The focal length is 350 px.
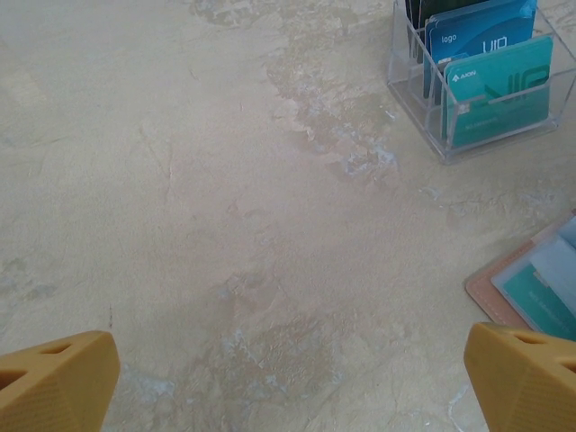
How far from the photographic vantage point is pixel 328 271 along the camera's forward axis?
23.2 centimetres

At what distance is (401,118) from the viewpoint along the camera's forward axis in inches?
11.46

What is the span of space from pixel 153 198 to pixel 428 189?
0.205 meters

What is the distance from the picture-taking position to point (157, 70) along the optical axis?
331 millimetres

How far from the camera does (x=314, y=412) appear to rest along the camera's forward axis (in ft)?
0.634

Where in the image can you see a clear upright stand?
(423, 108)

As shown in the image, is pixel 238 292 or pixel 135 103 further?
pixel 135 103

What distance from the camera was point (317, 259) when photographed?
23.6 cm

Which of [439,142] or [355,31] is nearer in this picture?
[439,142]

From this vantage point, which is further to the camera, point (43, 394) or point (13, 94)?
point (13, 94)

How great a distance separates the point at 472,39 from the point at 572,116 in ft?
0.374

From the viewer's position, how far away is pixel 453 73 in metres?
0.245

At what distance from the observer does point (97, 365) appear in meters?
0.086

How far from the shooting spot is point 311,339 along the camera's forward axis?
21.2 cm

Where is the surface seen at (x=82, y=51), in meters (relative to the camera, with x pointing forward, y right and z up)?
(0.349, -0.203, 0.163)

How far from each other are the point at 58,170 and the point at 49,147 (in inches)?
1.11

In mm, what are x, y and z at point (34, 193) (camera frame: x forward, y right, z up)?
(270, -194, 15)

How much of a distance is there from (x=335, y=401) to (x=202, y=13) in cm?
38.3
